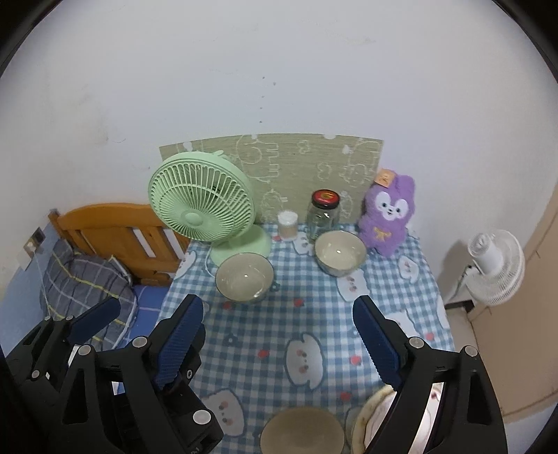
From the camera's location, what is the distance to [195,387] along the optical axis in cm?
33.1

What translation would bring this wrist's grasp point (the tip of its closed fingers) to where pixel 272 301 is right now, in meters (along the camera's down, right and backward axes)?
(0.104, -0.013, -0.345)

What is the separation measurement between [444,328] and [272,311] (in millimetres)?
426

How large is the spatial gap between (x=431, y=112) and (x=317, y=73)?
30.3 cm

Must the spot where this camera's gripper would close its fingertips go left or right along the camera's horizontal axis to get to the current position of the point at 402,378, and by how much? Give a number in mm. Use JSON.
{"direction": "right", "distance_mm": 46}

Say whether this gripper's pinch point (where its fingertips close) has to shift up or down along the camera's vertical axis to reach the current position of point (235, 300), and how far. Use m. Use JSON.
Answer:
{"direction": "down", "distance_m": 0.083}

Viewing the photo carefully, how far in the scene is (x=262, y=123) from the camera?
1.478ft

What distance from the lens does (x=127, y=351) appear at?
0.205 ft

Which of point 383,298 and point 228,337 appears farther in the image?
point 383,298

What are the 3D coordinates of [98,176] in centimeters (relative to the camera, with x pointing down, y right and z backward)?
(-22.6, -63.9, -54.5)

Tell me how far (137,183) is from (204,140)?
293 mm

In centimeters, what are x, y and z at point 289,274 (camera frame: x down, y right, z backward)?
(8.6, 3.1, -52.6)

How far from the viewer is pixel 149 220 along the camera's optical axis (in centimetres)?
64.6

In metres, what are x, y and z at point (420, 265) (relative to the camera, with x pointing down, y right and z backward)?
(0.071, 0.399, -0.503)

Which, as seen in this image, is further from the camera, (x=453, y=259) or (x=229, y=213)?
(x=453, y=259)

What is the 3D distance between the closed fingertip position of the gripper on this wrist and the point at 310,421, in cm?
26.7

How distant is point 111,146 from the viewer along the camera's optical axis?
1.558ft

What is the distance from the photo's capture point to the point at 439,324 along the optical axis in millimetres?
375

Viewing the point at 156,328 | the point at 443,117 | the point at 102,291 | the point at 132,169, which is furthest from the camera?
the point at 102,291

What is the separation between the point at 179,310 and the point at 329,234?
46.8 centimetres

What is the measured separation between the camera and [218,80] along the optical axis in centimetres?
37.2

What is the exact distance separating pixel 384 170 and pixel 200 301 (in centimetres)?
54.3

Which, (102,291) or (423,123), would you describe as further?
(102,291)

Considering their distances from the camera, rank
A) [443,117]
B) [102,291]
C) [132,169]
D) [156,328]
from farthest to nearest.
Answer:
[102,291] > [132,169] > [443,117] > [156,328]

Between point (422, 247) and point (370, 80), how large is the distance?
24.34 inches

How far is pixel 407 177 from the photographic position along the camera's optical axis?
467 mm

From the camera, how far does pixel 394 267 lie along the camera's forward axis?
511 mm
